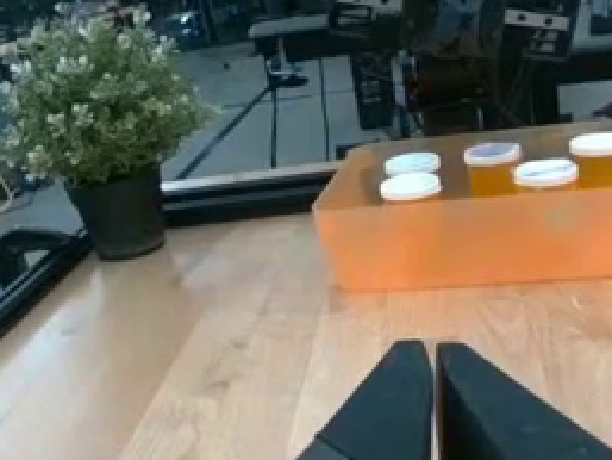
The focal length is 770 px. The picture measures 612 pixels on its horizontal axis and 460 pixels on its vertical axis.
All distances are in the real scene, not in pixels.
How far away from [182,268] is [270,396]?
9.73 inches

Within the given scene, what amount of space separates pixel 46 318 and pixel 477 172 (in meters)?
0.360

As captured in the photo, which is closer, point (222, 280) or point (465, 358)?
point (465, 358)

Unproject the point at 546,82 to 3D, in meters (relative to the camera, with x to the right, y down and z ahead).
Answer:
(0.343, -0.210, 1.079)

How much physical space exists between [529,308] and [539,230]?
0.054 meters

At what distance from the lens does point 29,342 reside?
586mm

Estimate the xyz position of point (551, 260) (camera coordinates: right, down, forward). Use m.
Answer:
(0.170, 0.021, 0.521)

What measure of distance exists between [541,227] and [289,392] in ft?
0.663

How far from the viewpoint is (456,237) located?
528 mm

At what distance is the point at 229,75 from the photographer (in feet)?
14.377

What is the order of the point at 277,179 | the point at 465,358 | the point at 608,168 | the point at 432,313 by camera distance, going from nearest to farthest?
the point at 465,358
the point at 432,313
the point at 608,168
the point at 277,179

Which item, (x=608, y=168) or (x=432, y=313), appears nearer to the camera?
(x=432, y=313)

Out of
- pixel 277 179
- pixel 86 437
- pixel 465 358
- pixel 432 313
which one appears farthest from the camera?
pixel 277 179

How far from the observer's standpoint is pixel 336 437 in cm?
7.5

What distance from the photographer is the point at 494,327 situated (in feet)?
1.586

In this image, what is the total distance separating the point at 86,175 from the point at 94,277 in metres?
0.093

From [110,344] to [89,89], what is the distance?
0.688 feet

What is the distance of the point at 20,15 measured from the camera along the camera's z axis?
4.480 m

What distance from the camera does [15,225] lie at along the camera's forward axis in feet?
11.977

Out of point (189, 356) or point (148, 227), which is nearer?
point (189, 356)

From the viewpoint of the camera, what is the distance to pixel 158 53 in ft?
2.213

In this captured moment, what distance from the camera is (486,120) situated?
0.736 m

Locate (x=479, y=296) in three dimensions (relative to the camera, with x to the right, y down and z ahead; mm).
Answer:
(121, 46, 527)
